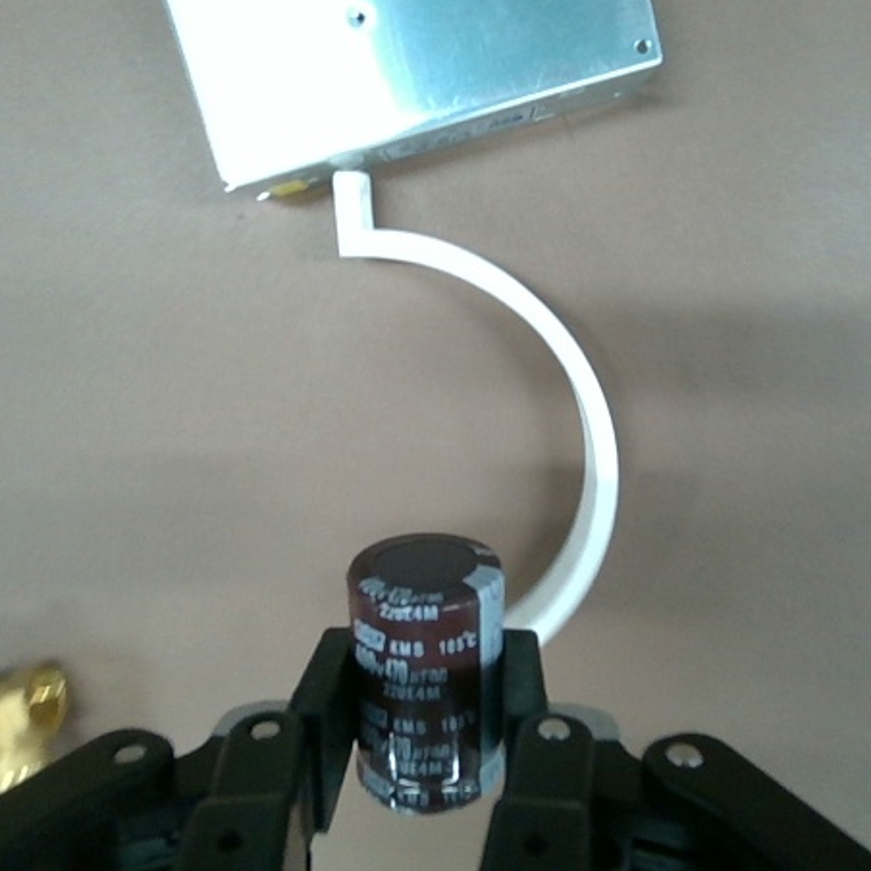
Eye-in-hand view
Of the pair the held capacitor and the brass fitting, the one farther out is the brass fitting.
